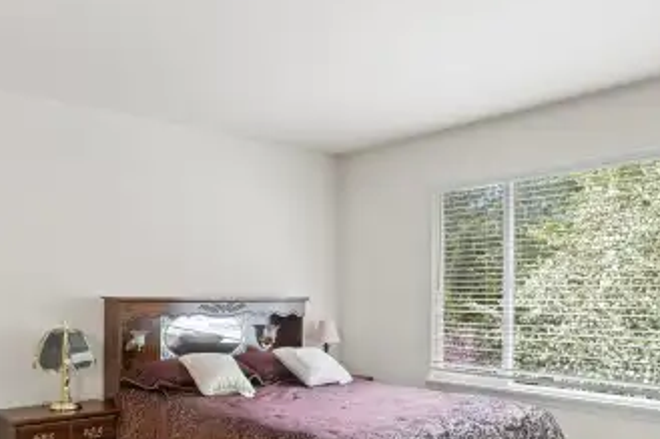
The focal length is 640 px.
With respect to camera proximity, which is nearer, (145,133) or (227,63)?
(227,63)

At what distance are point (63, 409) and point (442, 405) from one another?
2.20 meters

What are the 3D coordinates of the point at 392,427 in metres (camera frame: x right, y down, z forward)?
(0.28, 0.96, 2.88)

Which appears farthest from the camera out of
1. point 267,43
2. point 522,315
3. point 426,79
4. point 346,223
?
point 346,223

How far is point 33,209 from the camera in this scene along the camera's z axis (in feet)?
12.9

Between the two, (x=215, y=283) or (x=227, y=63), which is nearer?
(x=227, y=63)

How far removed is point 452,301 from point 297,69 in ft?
7.36

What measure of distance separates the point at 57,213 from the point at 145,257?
0.68 m

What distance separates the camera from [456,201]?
499 centimetres

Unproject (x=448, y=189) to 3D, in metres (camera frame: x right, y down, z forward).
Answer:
(0.87, -0.20, 4.96)

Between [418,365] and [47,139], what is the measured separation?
123 inches

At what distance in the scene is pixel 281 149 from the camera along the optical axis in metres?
5.40

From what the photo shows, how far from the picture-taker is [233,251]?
16.3 ft

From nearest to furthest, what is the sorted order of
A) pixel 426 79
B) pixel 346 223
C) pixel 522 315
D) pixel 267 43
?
pixel 267 43 → pixel 426 79 → pixel 522 315 → pixel 346 223

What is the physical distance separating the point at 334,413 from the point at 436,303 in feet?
6.50

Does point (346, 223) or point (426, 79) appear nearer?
point (426, 79)

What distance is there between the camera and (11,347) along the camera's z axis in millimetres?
3729

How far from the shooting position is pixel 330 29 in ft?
10.2

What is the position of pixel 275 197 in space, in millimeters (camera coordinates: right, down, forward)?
(-457, -165, 5317)

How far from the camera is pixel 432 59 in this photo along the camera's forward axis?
11.5 feet

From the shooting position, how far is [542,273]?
441 cm

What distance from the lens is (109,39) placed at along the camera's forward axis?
10.3 ft

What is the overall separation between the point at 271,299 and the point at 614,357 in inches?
95.0
